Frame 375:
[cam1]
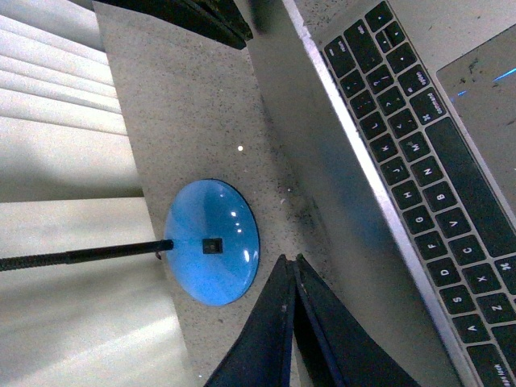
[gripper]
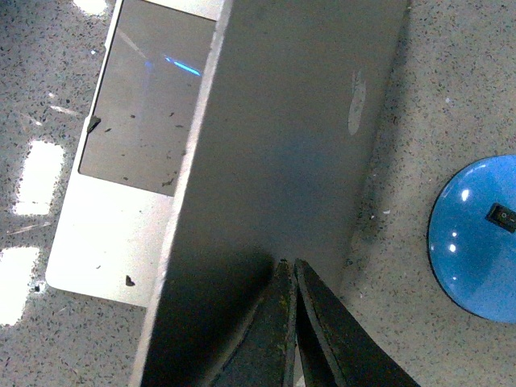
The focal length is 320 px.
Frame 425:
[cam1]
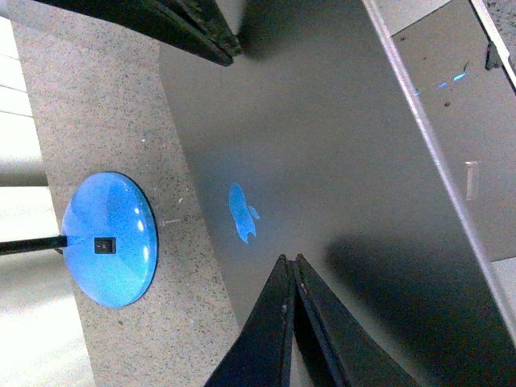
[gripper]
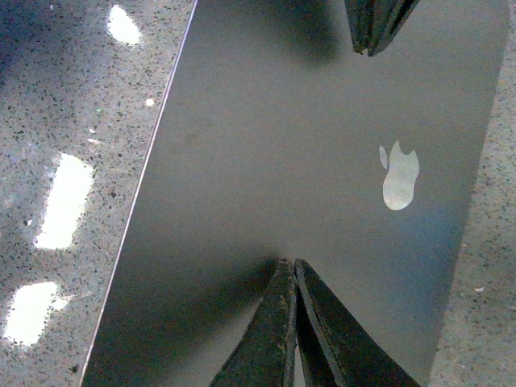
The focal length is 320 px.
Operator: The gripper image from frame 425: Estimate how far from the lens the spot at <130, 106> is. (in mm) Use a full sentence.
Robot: By my estimate, the spot at <130, 106> is 217 millimetres from the camera.
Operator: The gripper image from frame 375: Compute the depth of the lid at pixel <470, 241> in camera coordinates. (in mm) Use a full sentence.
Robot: The camera sees the lid at pixel <470, 241> at a depth of 252 millimetres.
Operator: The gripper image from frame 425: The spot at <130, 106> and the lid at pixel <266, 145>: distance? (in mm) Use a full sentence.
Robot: distance from the spot at <130, 106> to the lid at pixel <266, 145> is roughly 154 millimetres
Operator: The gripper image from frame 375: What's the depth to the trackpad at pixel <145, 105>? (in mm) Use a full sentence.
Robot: The trackpad at pixel <145, 105> lies at roughly 240 millimetres from the camera.
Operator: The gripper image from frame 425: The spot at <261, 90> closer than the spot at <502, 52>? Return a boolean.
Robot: true
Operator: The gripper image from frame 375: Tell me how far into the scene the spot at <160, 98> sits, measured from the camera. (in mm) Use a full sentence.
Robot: From the lens, the spot at <160, 98> is about 241 millimetres away.
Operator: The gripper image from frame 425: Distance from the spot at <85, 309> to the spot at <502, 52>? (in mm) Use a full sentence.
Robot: The distance from the spot at <502, 52> to the spot at <85, 309> is 339 millimetres.
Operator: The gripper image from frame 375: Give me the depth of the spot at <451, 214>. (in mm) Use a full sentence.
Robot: Looking through the camera, the spot at <451, 214> is about 256 millimetres away.
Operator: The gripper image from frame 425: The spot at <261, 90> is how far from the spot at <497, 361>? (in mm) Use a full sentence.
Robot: Taking depth into account, the spot at <497, 361> and the spot at <261, 90> are 249 millimetres apart.
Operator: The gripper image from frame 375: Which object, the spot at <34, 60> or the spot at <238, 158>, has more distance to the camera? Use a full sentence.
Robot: As for the spot at <34, 60> and the spot at <238, 158>, the farther away is the spot at <34, 60>.
